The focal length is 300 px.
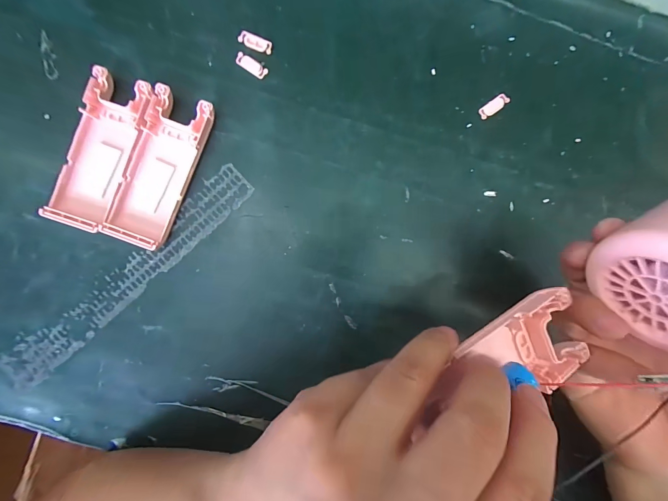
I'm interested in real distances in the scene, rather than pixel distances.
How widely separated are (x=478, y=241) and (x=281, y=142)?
0.158 meters

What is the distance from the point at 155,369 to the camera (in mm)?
204

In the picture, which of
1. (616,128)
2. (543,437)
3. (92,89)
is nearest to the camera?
(543,437)

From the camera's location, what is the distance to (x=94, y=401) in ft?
0.667

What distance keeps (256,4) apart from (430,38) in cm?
12.7

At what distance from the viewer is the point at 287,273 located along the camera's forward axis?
21.4 cm

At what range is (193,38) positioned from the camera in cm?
21.4

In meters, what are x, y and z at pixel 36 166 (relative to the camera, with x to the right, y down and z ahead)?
(-0.221, -0.062, 0.223)

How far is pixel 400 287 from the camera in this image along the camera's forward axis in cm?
21.4

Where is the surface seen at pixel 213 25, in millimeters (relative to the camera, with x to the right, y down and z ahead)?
(-86, -161, 215)

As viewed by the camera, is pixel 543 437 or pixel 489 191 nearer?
pixel 543 437

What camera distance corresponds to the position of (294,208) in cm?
21.3

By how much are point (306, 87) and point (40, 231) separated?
0.697ft

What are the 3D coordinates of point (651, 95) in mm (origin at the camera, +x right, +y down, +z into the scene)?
(236, -115, 223)

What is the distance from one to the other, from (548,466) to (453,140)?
194 mm

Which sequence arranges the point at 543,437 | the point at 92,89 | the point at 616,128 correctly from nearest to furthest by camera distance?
the point at 543,437 → the point at 92,89 → the point at 616,128

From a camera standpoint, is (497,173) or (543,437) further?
(497,173)

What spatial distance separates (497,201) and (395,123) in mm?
93

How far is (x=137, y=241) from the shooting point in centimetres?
20.0

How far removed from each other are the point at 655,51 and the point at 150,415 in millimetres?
445

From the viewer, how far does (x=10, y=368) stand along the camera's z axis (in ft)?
0.664

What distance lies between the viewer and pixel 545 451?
0.094 m

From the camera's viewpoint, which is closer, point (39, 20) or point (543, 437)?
point (543, 437)
